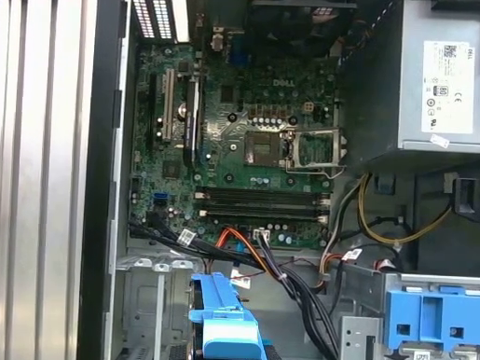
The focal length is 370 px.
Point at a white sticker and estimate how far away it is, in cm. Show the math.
Position in the image: (447, 76)
Opposite edges: (447, 132), (449, 42)
Span in the image = √((449 - 447)² + (132 - 42)²) = 90 px
Physical span ≈ 7.7 cm
Distance from the camera = focal length × physical span / span in the image = 370 × 7.7 / 90 = 31.7 cm
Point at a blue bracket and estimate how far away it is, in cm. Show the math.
Position in the image: (447, 318)
Opposite edges: (437, 344), (440, 286)
Span in the image = √((440 - 437)² + (344 - 286)²) = 58 px
Physical span ≈ 4.6 cm
Distance from the camera = focal length × physical span / span in the image = 370 × 4.6 / 58 = 29.3 cm
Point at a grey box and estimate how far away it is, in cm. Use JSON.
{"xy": [386, 85], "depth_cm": 33.7}
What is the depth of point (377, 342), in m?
0.30
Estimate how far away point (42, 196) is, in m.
0.48
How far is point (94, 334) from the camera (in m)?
0.30
